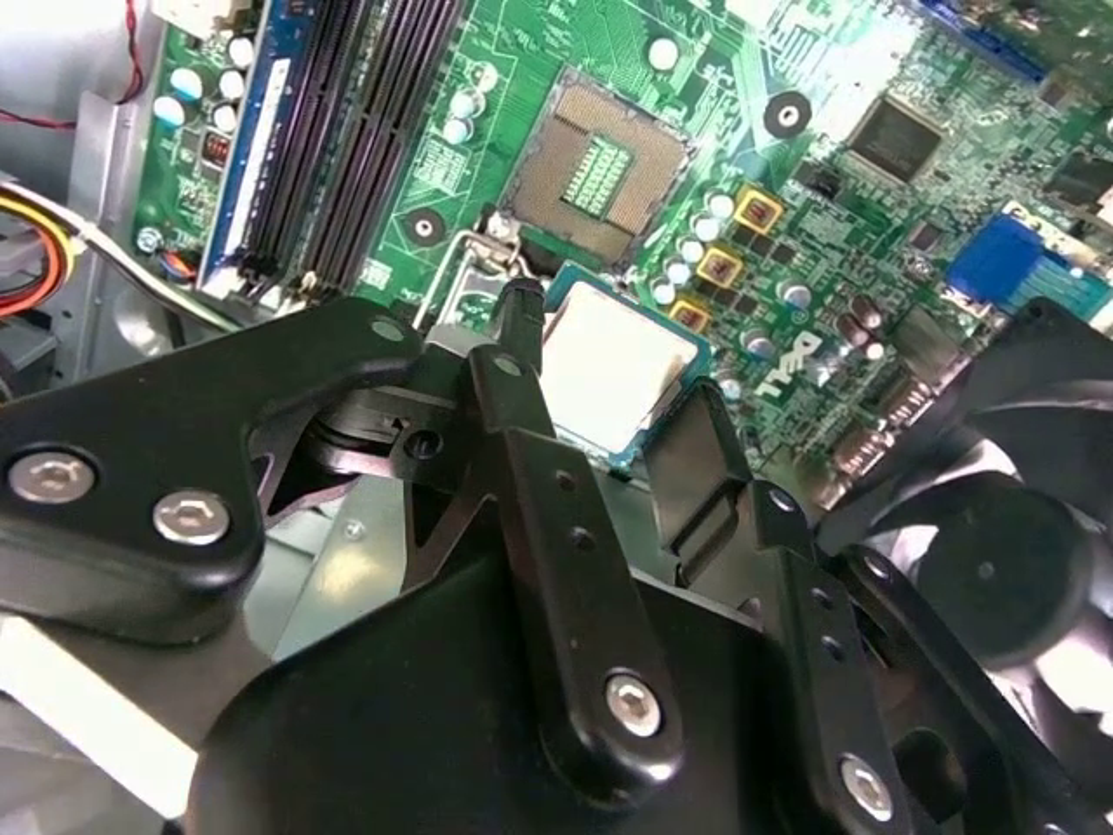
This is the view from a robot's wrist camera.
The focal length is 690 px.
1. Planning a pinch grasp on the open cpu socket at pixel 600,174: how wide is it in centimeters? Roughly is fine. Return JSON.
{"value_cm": 4}
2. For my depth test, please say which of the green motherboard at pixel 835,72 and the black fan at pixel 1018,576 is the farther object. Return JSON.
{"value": "green motherboard"}
